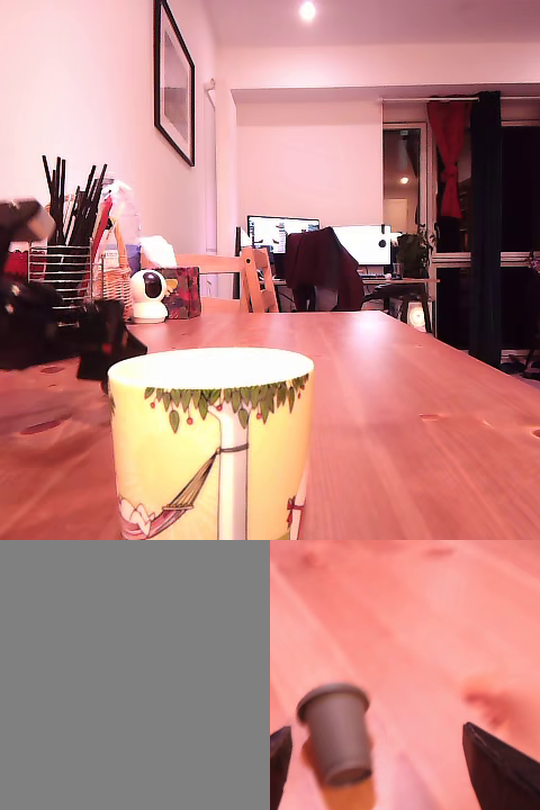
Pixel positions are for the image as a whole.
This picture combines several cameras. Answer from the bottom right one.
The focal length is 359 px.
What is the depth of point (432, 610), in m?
0.28
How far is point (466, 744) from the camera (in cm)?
12.1
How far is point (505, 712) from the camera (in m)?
0.20
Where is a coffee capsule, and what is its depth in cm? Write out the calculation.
Pixel: (335, 733)
Edge pixels: (332, 684), (336, 785)
Apparent size = sqrt((336 - 332)^2 + (785 - 684)^2) = 101 px
Physical size ≈ 4.4 cm
Distance = focal length * physical size / apparent size = 359 * 4.4 / 101 = 15.6 cm
